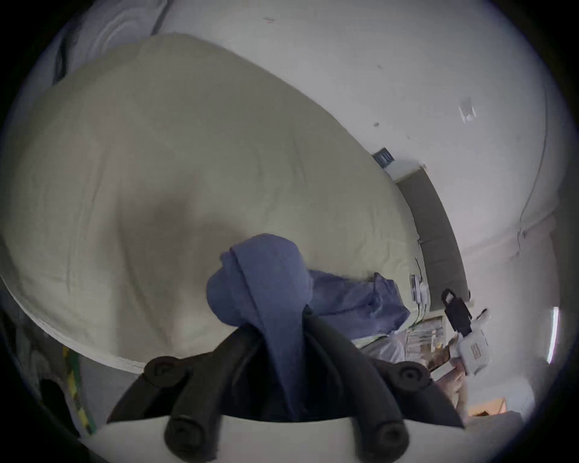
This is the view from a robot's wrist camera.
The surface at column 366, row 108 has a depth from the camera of 855 millimetres.
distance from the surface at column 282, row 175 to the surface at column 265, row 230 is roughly 140 millimetres
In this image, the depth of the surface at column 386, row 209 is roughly 763 millimetres.
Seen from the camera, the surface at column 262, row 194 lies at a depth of 298 millimetres.
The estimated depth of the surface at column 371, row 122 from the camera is 939 millimetres.
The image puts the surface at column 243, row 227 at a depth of 252 millimetres.
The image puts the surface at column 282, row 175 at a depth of 349 millimetres.
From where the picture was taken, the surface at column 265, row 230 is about 275 millimetres away.
